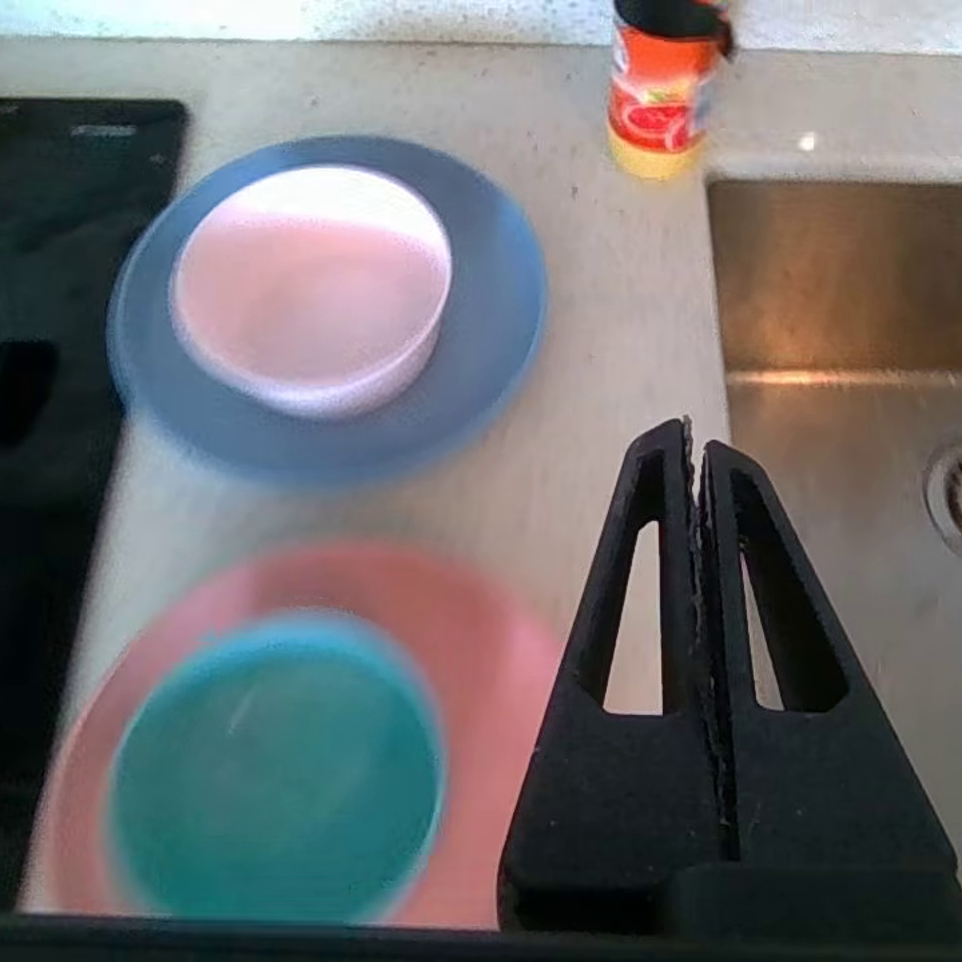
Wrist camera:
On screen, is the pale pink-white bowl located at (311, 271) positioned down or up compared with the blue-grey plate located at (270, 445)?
Up
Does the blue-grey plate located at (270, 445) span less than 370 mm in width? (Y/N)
Y
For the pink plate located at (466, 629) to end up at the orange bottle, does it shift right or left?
Right
